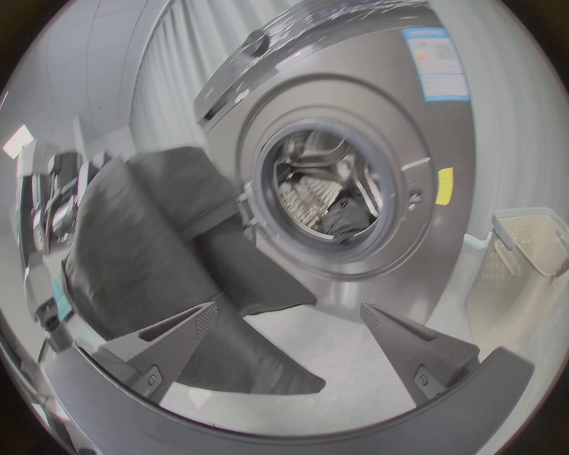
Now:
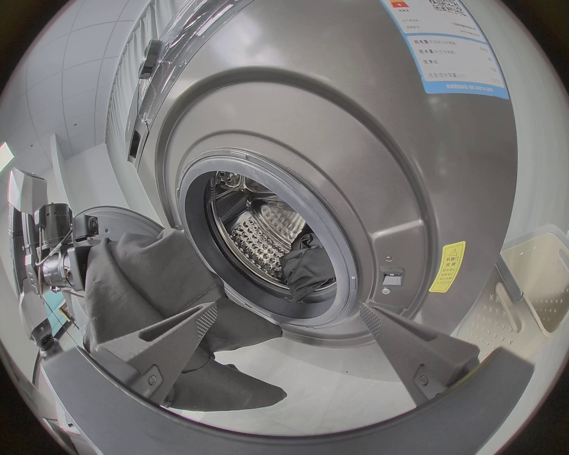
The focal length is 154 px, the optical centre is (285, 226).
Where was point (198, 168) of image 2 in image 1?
[290, 127]
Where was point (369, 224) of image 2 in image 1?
[401, 160]
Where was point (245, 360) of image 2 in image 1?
[274, 317]
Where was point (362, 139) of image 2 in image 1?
[398, 118]
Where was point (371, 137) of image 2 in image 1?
[402, 117]
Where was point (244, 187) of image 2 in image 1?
[288, 160]
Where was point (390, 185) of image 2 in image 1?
[410, 140]
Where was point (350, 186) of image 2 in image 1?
[391, 140]
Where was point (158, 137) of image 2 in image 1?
[252, 103]
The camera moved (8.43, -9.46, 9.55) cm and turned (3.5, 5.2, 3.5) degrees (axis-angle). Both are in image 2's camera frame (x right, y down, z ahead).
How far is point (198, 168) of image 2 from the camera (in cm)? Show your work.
Same point in image 1: (290, 127)
Lens distortion: too large to triangulate
Depth by eye ~ 16.4 cm
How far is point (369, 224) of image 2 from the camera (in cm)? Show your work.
Same point in image 1: (401, 160)
Lens distortion: too large to triangulate
Depth by eye ~ 11.1 cm
